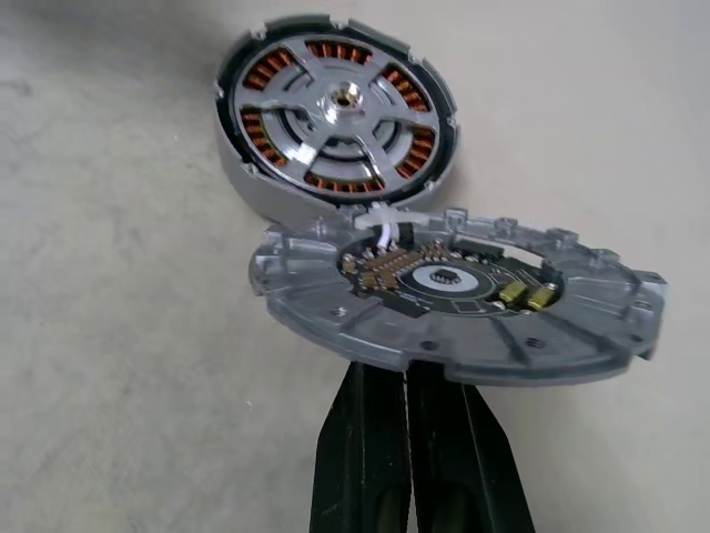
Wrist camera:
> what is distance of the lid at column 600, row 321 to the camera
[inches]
3.1
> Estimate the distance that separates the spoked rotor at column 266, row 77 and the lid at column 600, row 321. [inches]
5.4
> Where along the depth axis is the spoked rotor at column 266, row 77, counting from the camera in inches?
6.3
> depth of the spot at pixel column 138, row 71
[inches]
6.8
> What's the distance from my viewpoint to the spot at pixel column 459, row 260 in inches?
4.6
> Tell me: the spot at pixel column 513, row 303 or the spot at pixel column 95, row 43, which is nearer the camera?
spot at pixel column 513, row 303
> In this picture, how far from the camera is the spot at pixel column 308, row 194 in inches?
5.8
